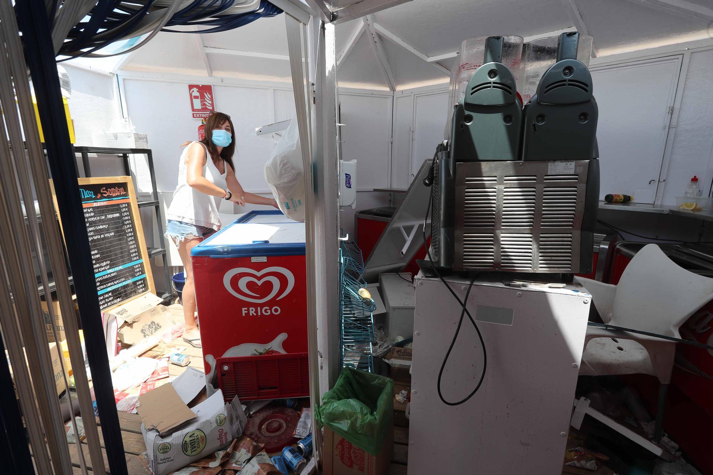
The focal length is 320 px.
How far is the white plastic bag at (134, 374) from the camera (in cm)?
208.6
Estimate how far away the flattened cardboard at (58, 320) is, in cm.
199.7
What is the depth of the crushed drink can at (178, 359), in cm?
223.4
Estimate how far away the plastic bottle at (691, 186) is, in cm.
244.3
